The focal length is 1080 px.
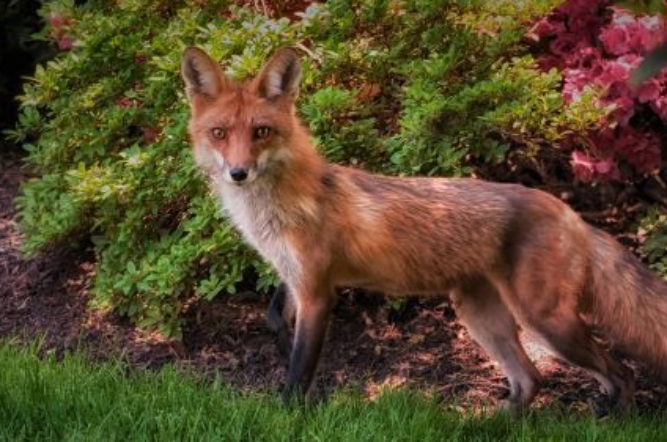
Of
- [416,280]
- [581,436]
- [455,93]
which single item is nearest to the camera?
[581,436]

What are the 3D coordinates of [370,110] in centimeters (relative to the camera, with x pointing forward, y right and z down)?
(566, 19, -58)

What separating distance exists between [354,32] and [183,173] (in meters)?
1.17

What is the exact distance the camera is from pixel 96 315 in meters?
5.94

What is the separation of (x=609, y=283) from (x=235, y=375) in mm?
1924

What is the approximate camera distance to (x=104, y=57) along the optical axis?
612 centimetres

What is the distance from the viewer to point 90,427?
3749mm

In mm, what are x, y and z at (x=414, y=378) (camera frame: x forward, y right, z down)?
(5139, 388, 754)

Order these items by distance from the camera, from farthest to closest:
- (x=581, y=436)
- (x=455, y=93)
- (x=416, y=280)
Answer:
(x=455, y=93)
(x=416, y=280)
(x=581, y=436)

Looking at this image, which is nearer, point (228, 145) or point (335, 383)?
point (228, 145)

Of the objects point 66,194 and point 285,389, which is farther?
point 66,194

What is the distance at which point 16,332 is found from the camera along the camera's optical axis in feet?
19.0

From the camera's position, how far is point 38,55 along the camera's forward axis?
27.4 ft

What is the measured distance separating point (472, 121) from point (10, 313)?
109 inches

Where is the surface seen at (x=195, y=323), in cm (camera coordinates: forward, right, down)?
(575, -73, 54)

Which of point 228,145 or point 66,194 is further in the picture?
point 66,194

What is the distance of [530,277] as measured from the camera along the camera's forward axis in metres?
4.42

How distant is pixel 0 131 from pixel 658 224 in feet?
18.4

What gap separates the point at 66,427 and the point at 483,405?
178 centimetres

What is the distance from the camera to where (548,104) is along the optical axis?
5.28 metres

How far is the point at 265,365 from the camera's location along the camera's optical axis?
5.40m

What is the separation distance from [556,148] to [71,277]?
2.90 meters

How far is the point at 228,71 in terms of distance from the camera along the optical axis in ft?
17.5
